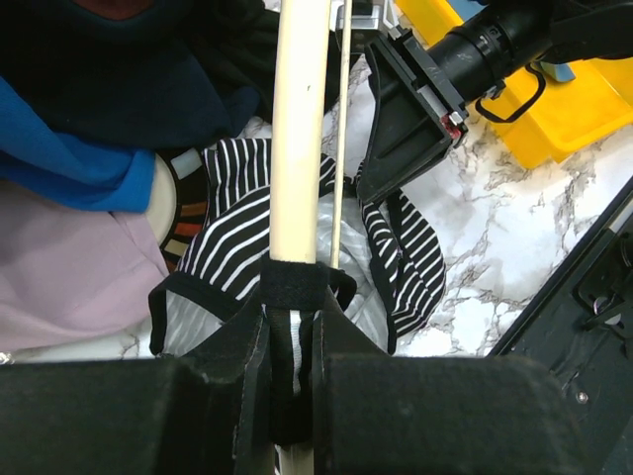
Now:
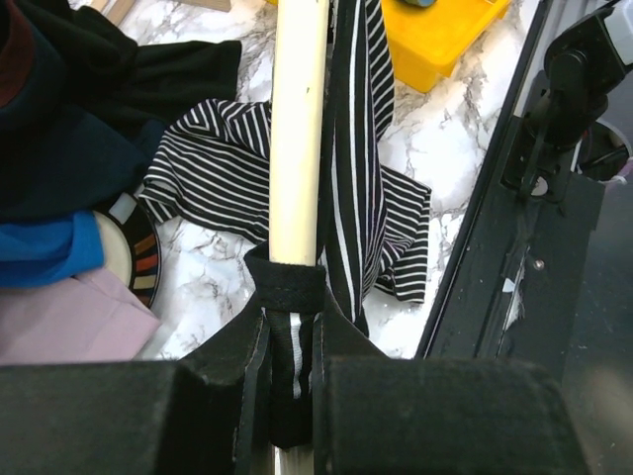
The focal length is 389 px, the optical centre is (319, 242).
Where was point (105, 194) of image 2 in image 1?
[175, 142]
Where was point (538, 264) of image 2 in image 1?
[581, 397]
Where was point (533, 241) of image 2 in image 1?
[584, 370]
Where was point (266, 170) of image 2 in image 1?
hidden
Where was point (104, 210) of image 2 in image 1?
[167, 157]
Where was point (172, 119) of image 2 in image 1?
[269, 93]
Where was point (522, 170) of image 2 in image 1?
[600, 290]
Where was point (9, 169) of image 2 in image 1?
[95, 82]
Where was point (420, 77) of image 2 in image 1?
[529, 151]
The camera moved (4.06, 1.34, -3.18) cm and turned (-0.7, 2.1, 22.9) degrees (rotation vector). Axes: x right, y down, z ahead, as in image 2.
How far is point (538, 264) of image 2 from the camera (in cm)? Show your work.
Same point in image 1: (581, 397)
Lens distortion: small
Without the rotation = (581, 397) rotated by (0.7, -2.1, -22.9) degrees = (597, 280)
Disparity in x = 597 - 538 = 59 px
Pixels from centre = 597 - 319 = 278 px
Depth = (focal length * move right - pixels from centre * move ahead) / disparity = (389 * 4.06 - 278 * (-3.18)) / 59 = (1579.34 - (-884.04)) / 59 = 2463.38 / 59 = 41.8 cm
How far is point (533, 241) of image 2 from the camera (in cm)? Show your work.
Same point in image 1: (584, 370)
Lens distortion: small
Without the rotation = (584, 370) rotated by (0.7, -2.1, -22.9) degrees = (590, 255)
Disparity in x = 590 - 533 = 57 px
Pixels from centre = 590 - 319 = 271 px
Depth = (focal length * move right - pixels from centre * move ahead) / disparity = (389 * 4.06 - 271 * (-3.18)) / 57 = (1579.34 - (-861.78)) / 57 = 2441.12 / 57 = 42.8 cm
